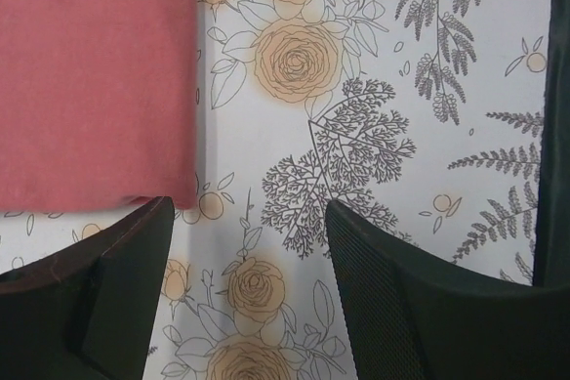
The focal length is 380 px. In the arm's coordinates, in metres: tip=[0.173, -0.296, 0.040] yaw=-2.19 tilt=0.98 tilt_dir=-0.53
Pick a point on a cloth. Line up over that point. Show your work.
Cloth: pixel (72, 16)
Where the gripper would land: (254, 205)
Error right in the picture ≈ -0.085 m
Error up in the picture ≈ 0.088 m
Picture right, in the arm's axes = (cos(yaw), sin(yaw)) = (cos(-2.19), sin(-2.19)) = (-0.580, -0.814)
Picture up, in the arm's axes = (-sin(yaw), cos(yaw)) = (0.814, -0.580)
Move = error right × picture right + error up × picture up = -0.085 × (-0.580, -0.814) + 0.088 × (0.814, -0.580) = (0.121, 0.018) m
Target = tip + move = (0.173, -0.296) + (0.121, 0.018) = (0.294, -0.278) m
Distance to move = √(0.121² + 0.018²) = 0.122 m
Lined up to begin with (within 0.02 m)? 0.122 ≥ 0.02, so no
